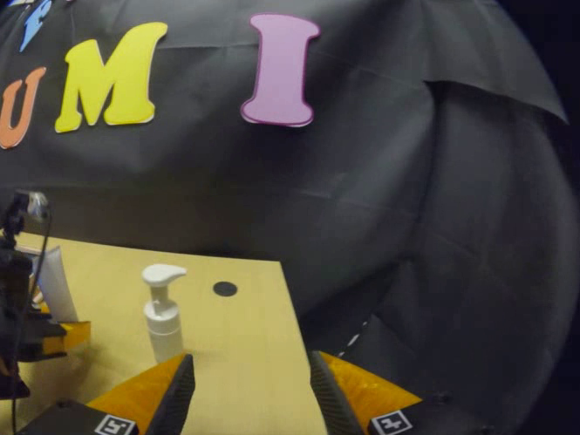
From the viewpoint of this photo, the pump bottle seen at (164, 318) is 12.4 inches away.
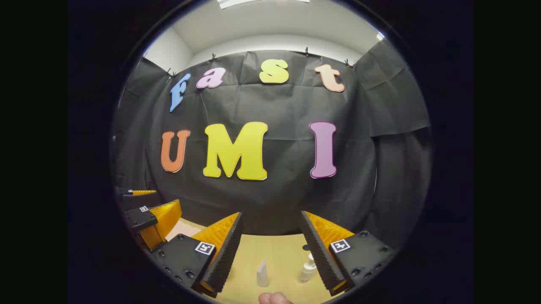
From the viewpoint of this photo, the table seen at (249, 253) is 19.6 inches away.
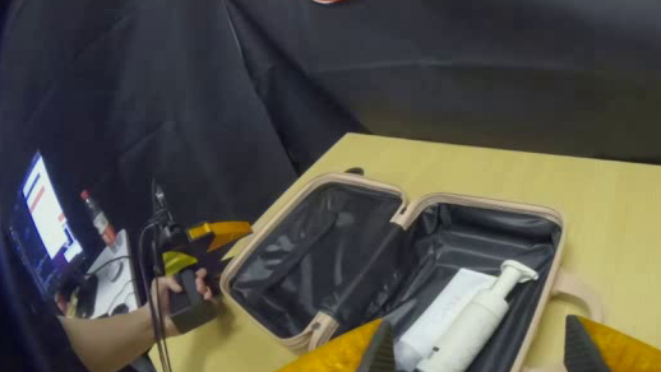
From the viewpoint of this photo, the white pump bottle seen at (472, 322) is 16.5 inches away.
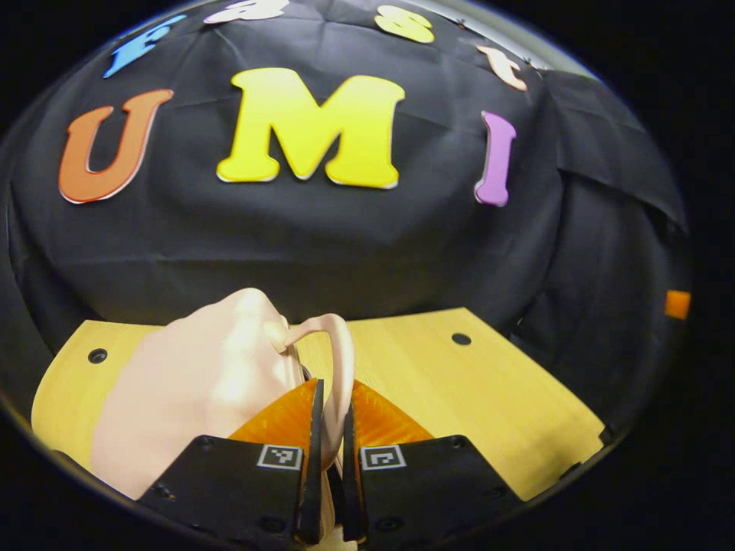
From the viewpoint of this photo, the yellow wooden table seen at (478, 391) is 14.2 inches away.
